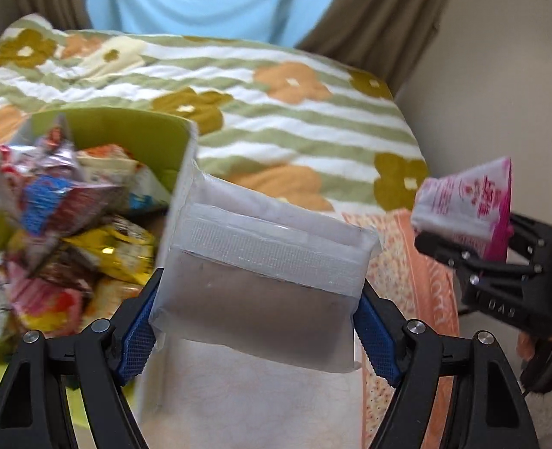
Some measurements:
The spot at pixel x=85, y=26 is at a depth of 0.716 meters.
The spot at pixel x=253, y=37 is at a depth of 1.006 meters.
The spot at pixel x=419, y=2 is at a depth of 0.695 meters.
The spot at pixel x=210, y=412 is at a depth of 0.227 meters.
